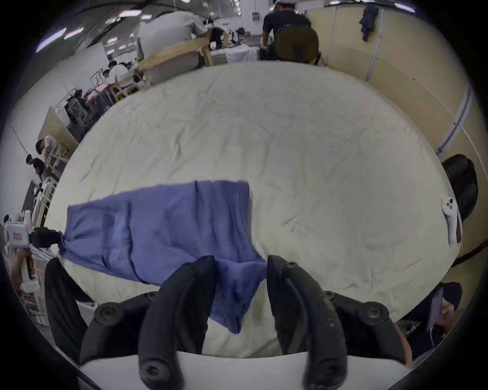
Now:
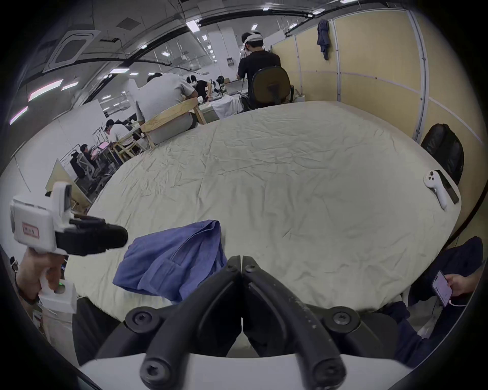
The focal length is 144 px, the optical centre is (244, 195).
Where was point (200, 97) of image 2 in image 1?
[214, 43]
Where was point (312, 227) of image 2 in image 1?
[327, 219]
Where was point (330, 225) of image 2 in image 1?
[350, 222]
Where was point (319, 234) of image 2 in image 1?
[334, 231]
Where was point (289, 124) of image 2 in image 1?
[312, 83]
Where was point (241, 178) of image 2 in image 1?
[240, 126]
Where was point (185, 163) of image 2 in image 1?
[175, 102]
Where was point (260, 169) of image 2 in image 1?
[268, 120]
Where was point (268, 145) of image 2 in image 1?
[282, 95]
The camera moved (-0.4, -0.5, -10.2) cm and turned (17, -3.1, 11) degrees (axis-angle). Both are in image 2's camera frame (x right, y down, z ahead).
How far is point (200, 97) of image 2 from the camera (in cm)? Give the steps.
Same point in image 1: (214, 43)
Lens distortion: too large to triangulate
Depth ≈ 237.2 cm
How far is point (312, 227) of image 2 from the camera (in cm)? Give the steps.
Same point in image 1: (327, 219)
Lens distortion: too large to triangulate
Depth ≈ 24.9 cm
